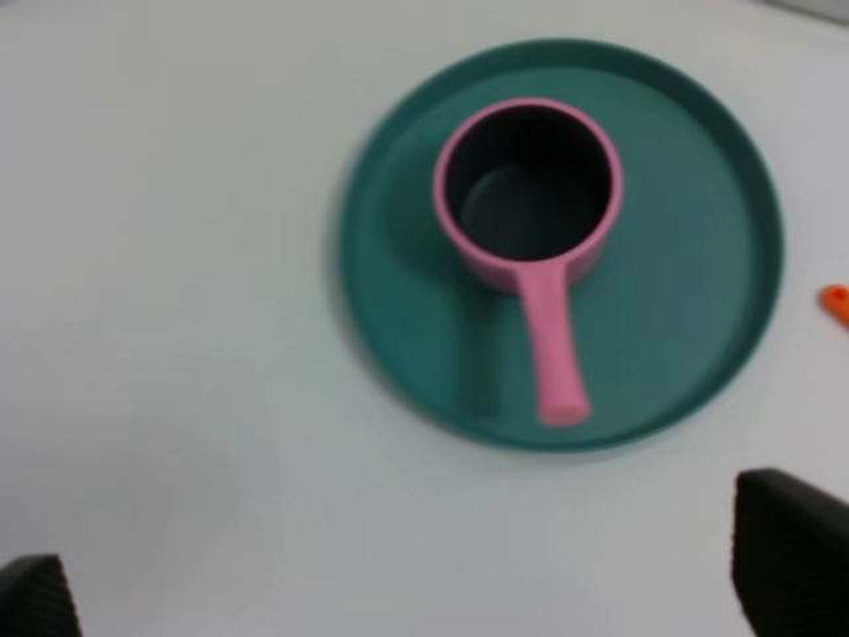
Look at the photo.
width of the tray, in cm?
23.2 centimetres

depth of the saucepan
(Unit: cm)
44.5 centimetres

